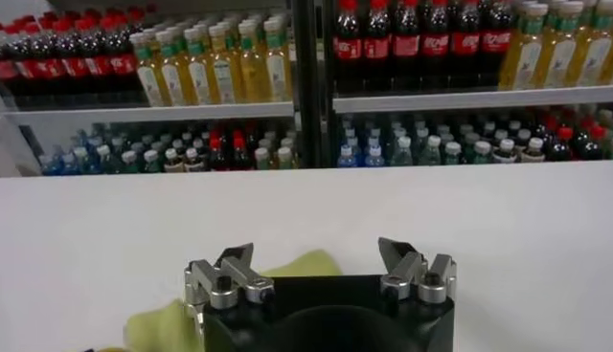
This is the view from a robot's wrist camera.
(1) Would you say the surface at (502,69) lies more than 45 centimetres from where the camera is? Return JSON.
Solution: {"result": true}
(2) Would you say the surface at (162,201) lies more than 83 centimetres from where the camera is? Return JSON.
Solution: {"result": false}
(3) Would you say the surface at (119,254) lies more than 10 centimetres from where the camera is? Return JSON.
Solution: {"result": true}
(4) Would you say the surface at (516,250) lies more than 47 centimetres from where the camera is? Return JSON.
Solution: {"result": false}
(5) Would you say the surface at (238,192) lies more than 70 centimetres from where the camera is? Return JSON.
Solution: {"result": false}
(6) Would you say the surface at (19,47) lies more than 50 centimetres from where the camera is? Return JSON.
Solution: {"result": true}
